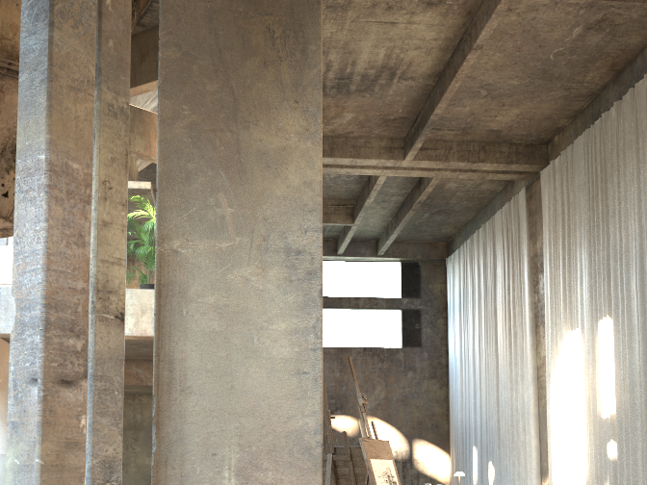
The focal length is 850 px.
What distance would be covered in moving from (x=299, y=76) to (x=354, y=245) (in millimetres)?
24241

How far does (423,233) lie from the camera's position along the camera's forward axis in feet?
96.6

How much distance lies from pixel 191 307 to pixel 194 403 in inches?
24.7

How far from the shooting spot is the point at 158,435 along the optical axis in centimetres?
523

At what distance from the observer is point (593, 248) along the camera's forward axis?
1830cm

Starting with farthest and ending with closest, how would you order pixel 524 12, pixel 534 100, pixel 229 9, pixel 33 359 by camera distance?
pixel 534 100
pixel 524 12
pixel 229 9
pixel 33 359

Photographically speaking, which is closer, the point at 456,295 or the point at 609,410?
the point at 609,410

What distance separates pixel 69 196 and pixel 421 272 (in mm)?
26162

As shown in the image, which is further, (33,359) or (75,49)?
(75,49)

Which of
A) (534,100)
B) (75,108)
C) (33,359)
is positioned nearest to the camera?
(33,359)

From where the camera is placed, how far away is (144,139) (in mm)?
12158

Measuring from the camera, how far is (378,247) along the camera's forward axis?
2981 centimetres

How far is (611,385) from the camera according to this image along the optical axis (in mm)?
16930

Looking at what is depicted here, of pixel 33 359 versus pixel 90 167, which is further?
pixel 90 167

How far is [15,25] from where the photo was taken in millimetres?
7795

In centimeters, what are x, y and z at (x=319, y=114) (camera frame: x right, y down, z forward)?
(-3, -85, 592)

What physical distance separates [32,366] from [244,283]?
1.52 m

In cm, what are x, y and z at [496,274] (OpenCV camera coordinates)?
(495, 94, 2458)

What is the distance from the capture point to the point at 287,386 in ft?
17.8

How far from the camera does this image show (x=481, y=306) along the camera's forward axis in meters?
25.8

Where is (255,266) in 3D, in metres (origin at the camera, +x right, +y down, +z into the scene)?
(-0.45, 0.16, 5.59)

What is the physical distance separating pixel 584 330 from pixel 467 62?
6322mm

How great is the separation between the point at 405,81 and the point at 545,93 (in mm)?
3124
